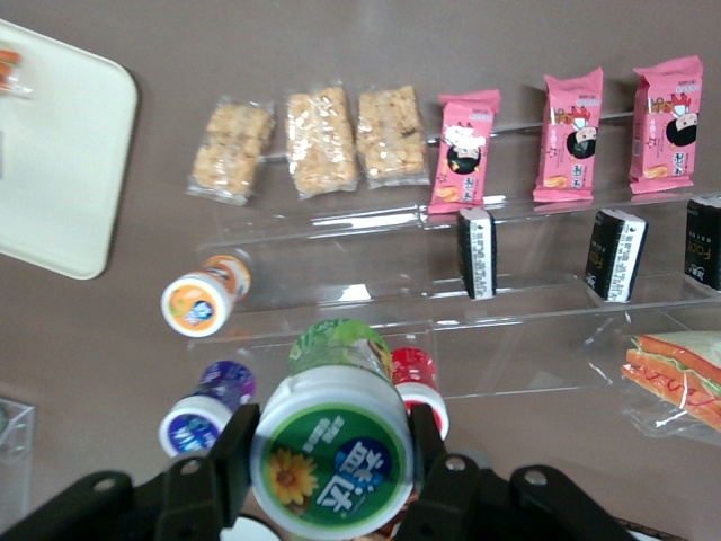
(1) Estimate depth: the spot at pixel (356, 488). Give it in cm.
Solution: 13.8
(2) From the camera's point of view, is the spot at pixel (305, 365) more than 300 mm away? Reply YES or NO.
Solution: NO
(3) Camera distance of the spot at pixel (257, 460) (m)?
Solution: 0.135
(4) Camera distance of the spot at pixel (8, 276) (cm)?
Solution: 56.1
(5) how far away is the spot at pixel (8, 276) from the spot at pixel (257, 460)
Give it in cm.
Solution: 60.9
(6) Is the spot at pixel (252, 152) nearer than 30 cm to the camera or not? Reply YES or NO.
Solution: NO
